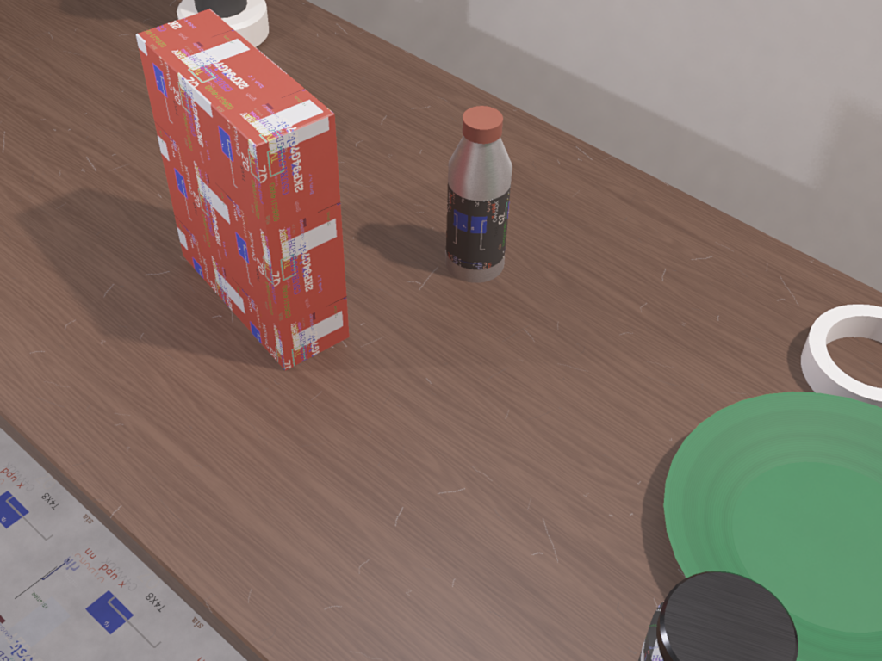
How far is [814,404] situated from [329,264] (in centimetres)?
36.6

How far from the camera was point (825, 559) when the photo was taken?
702 mm

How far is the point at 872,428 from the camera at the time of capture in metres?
0.76

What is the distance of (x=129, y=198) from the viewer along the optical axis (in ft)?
3.12

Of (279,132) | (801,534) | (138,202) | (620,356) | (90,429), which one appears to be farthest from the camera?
(138,202)

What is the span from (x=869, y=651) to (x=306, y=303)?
440 millimetres

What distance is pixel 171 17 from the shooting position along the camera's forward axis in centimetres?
116.4

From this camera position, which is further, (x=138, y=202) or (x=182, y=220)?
(x=138, y=202)

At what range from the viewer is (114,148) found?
1001 millimetres

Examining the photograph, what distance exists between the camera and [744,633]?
536mm

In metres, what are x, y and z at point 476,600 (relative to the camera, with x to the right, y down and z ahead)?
(0.023, 0.173, 0.681)

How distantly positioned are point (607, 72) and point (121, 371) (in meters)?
0.76

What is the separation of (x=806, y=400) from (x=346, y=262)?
1.257ft

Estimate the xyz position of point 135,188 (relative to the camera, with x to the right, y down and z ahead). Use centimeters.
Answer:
(-27.6, -12.9, 96.1)

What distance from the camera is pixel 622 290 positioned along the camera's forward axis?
0.88 m

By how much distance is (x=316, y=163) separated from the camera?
27.64 inches

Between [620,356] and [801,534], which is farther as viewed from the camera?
[620,356]
